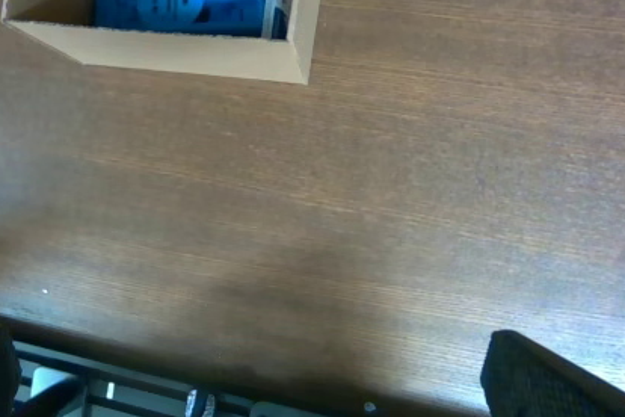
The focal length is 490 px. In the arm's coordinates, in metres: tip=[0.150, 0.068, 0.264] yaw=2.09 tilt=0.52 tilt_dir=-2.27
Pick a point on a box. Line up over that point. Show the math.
Box: pixel (47, 6)
Spot straight below the gripper: (325, 237)
Error right in the picture ~ -0.198 m
Error up in the picture ~ 0.168 m
Picture right, in the arm's axes = (cos(yaw), sin(yaw)) = (cos(2.09), sin(2.09)) = (-0.496, 0.868)
Picture up, in the arm's axes = (-sin(yaw), cos(yaw)) = (-0.868, -0.496)
Move = error right * picture right + error up * picture up = -0.198 * (-0.496, 0.868) + 0.168 * (-0.868, -0.496) = (-0.048, -0.255) m
Goal = tip + move = (0.150, 0.068) + (-0.048, -0.255) = (0.102, -0.187) m
Length of the move = sqrt((-0.048)**2 + (-0.255)**2) = 0.259 m
Already lined up (within 0.02 m)? 0.259 >= 0.02, so no
